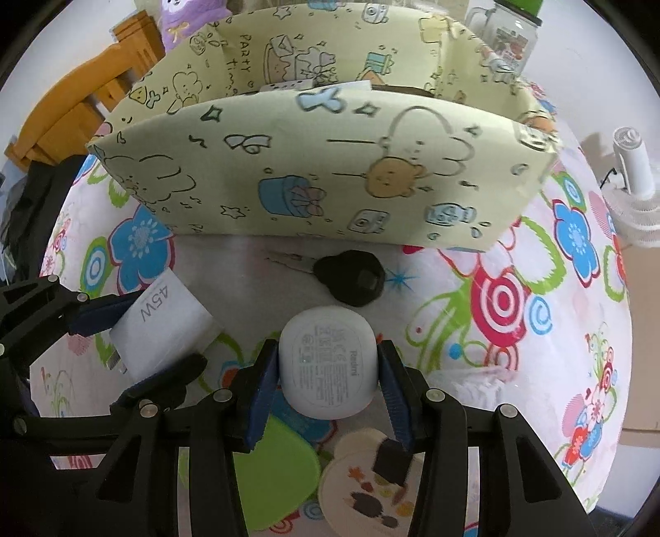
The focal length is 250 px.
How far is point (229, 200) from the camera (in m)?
0.104
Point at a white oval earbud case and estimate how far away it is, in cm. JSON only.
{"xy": [327, 364], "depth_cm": 10.3}
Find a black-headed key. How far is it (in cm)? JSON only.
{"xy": [351, 279], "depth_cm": 13.6}
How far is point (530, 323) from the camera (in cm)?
13.0
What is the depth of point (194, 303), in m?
0.114
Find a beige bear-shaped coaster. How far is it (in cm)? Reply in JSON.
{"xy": [366, 491], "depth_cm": 9.2}
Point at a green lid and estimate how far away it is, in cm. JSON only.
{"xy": [280, 471], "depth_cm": 10.8}
